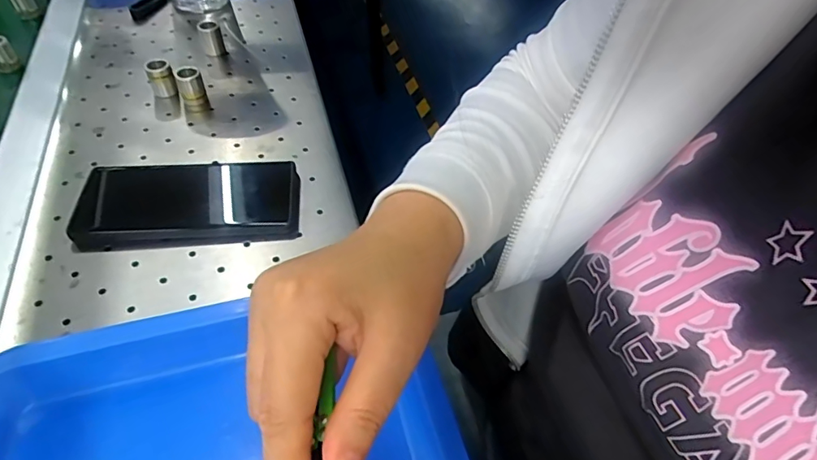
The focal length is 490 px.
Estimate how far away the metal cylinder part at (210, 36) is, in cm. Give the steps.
Opposite edges: (206, 21), (217, 57)
True span ≈ 4.1 cm
Span in pixels = √((217 - 206)² + (57 - 21)²) = 38 px
Depth = focal length × true span / span in pixels = 490 × 4.1 / 38 = 52.9 cm
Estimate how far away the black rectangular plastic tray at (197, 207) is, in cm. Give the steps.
Opposite edges: (72, 213), (300, 200)
True span ≈ 18.2 cm
Span in pixels = √((300 - 72)² + (213 - 200)²) = 228 px
Depth = focal length × true span / span in pixels = 490 × 18.2 / 228 = 39.1 cm
